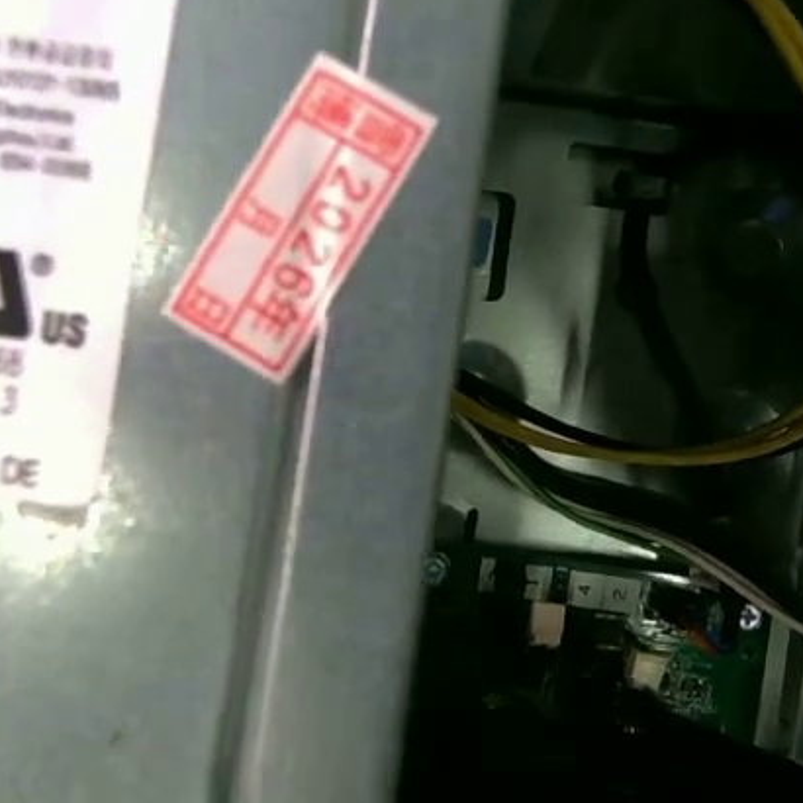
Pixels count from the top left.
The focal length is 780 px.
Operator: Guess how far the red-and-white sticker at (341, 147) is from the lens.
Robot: 0.038 m.
